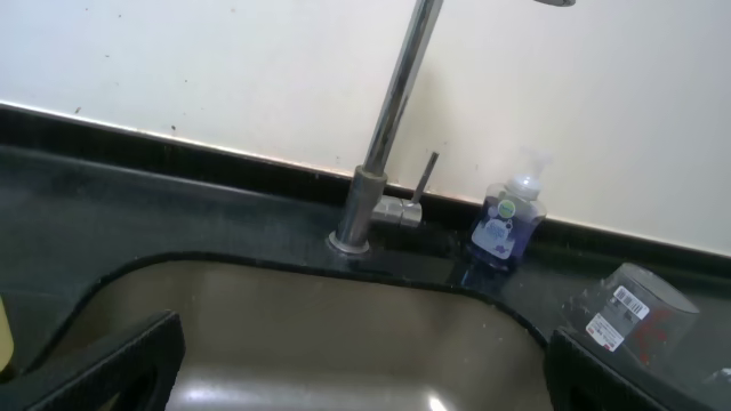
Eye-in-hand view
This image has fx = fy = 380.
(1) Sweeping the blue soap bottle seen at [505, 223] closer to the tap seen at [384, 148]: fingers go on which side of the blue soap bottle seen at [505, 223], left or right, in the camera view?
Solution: right
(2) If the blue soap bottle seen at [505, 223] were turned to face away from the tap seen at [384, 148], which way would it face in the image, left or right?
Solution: right
